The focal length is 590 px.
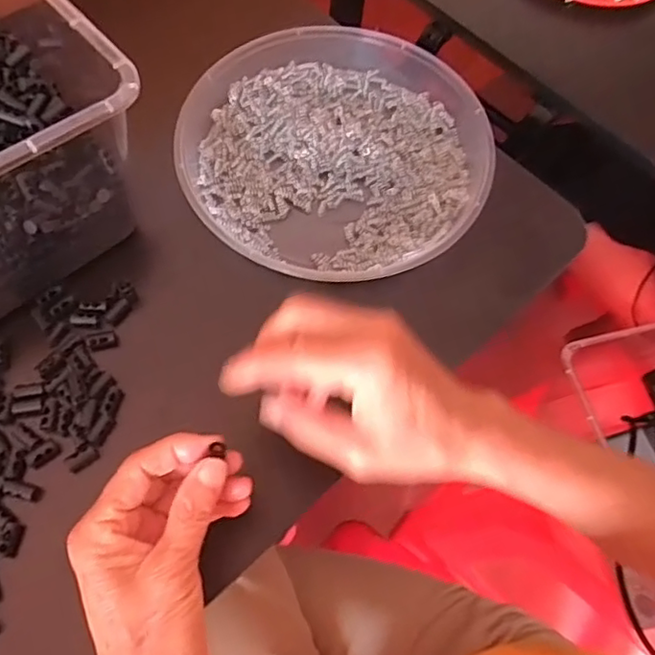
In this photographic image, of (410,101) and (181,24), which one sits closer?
(410,101)

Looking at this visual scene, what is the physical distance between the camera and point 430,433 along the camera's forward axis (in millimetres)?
286

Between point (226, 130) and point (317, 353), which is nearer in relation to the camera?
point (317, 353)

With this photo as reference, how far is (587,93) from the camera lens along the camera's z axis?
0.708m

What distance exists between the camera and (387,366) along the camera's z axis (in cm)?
27.0

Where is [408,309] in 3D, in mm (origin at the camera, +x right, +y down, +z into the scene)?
(55, -13, 409)

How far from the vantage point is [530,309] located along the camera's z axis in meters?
1.198

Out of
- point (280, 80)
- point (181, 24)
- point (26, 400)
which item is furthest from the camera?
point (181, 24)

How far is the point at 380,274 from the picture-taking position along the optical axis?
40.9 centimetres

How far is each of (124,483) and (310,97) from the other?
34.7 cm

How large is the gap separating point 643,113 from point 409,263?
45.5cm

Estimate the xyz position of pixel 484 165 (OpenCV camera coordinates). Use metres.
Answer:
(0.116, -0.120, 0.433)

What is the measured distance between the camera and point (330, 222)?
17.46 inches

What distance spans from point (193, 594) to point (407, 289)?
22.8 cm

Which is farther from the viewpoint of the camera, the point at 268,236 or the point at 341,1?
the point at 341,1

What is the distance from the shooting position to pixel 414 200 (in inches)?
17.63

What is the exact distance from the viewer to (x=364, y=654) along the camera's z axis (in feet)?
1.615

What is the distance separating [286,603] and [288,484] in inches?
5.52

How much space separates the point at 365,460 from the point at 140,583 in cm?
11.3

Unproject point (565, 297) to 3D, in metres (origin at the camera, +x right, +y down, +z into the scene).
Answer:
(0.460, -0.060, 1.167)

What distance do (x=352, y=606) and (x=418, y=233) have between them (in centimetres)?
30.6

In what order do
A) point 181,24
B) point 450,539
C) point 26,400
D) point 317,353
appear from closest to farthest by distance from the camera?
point 317,353 → point 26,400 → point 181,24 → point 450,539

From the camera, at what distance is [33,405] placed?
374 mm
